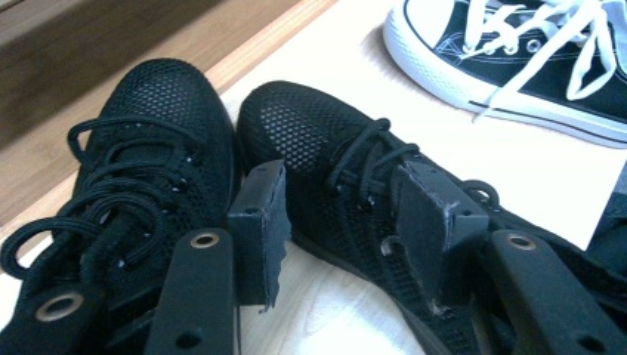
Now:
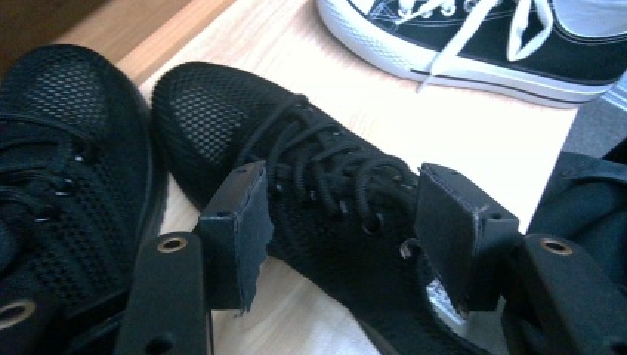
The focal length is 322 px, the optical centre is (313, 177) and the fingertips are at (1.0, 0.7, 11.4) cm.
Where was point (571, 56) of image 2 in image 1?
out of view
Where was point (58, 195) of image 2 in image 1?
[174, 191]
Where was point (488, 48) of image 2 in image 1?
[549, 86]
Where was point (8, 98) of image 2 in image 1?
[124, 103]
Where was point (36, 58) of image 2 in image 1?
[148, 69]
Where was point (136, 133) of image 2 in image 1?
[225, 142]
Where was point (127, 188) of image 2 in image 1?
[220, 190]
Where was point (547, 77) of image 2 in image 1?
[604, 117]
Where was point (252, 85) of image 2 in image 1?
[334, 106]
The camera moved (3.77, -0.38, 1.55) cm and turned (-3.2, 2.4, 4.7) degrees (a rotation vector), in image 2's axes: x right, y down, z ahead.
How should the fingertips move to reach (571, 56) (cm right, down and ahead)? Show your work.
In image 1: out of view, so can't triangulate
Estimated depth ≈ 24.5 cm
Right of the camera ≈ 19.8 cm
Down from the camera ≈ -9.3 cm
From the fingertips = (right, down, depth) - fingertips = (19.8, -9.3, 24.5) - (1.0, 0.7, 11.4) = (18.8, -10.0, 13.1) cm
Between the fingers? no
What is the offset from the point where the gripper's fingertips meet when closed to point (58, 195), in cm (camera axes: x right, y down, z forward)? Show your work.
In image 1: (174, 191)
Lens distortion: small
With the camera's turn undone = (174, 191) rotated by (3.2, -2.4, -4.7) degrees = (159, 185)
Disparity in x = 159 - 58 = 101 px
Pixels from centre = 159 - 313 = -154 px
Depth = (focal length * move right - pixels from centre * move ahead) / disparity = (322 * 3.77 - (-154) * 1.55) / 101 = (1213.94 - (-238.7)) / 101 = 1452.64 / 101 = 14.4 cm
Right of the camera ≈ -11.6 cm
Down from the camera ≈ 0.8 cm
From the fingertips = (right, down, depth) - fingertips = (-11.6, 0.8, 14.4) - (1.0, 0.7, 11.4) = (-12.6, 0.1, 3.0) cm
Between the fingers? no
